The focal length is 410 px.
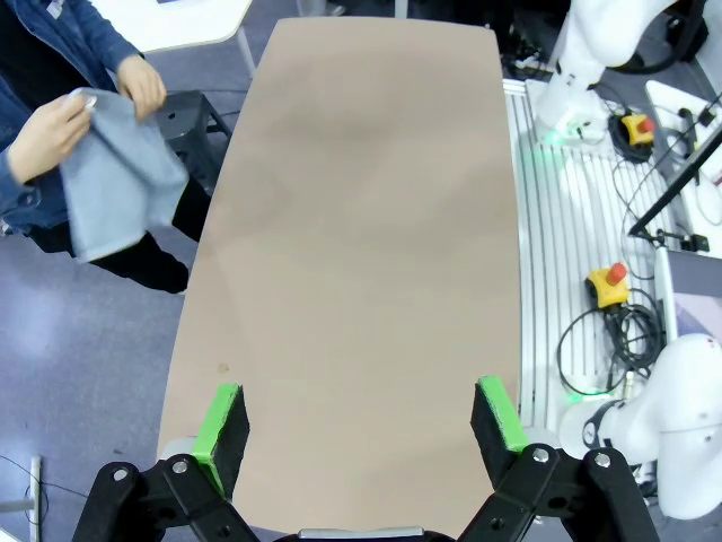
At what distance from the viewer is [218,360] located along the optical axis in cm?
66.9

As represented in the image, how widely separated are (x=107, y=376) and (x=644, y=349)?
77.29 inches

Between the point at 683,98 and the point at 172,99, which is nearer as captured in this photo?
the point at 683,98

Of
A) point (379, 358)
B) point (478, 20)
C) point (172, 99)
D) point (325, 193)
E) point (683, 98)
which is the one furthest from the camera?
point (478, 20)

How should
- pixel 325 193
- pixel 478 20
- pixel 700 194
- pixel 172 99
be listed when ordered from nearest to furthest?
pixel 325 193
pixel 700 194
pixel 172 99
pixel 478 20

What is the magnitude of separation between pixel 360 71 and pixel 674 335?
0.943m

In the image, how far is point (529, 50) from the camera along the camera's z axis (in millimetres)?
2029

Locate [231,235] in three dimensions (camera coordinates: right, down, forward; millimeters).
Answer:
(-241, -82, 750)

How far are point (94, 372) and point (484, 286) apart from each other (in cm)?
172.4

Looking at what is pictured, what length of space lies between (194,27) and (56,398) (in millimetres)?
1715

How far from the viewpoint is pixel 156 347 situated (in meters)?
1.599

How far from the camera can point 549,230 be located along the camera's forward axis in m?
0.879

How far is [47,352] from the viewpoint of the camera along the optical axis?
1.598 m

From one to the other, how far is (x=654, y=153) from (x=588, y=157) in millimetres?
265

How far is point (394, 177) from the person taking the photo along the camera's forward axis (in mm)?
774

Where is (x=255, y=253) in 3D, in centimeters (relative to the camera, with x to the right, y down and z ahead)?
(-19.0, -4.6, 73.3)

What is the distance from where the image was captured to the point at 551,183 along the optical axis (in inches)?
36.25

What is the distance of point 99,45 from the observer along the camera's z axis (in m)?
0.561

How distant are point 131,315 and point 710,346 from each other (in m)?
1.952

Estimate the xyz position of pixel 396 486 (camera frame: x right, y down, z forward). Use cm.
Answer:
(5.9, 32.6, 58.7)

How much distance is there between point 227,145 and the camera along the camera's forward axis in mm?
1828

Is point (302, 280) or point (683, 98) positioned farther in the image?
point (683, 98)

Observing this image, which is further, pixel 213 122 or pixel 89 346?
pixel 213 122
